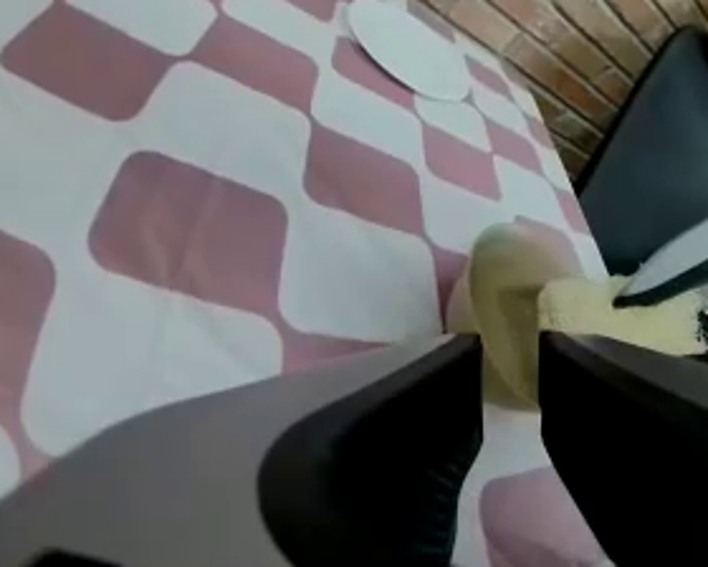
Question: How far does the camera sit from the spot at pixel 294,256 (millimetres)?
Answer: 207 mm

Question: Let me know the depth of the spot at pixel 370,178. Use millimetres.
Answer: 255 mm

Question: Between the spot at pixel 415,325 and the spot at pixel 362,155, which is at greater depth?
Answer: The spot at pixel 362,155

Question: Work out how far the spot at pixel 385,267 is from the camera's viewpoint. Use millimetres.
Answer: 230 mm

